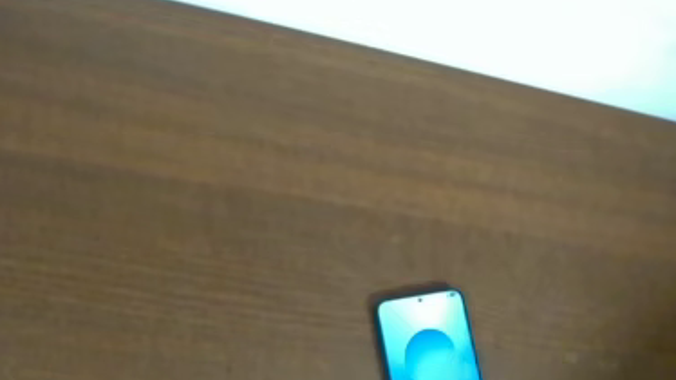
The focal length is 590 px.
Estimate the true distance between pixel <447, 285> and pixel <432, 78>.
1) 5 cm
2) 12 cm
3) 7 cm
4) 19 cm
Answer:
4)
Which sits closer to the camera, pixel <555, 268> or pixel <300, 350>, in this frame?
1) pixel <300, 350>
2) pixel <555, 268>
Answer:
1)
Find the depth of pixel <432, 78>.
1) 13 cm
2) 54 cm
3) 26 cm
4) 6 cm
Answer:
2)
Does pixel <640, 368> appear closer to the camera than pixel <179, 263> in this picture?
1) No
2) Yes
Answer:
1)
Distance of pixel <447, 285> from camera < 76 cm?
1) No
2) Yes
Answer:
2)
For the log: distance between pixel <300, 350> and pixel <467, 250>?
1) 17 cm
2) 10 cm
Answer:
1)
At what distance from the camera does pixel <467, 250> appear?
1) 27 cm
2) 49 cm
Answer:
2)
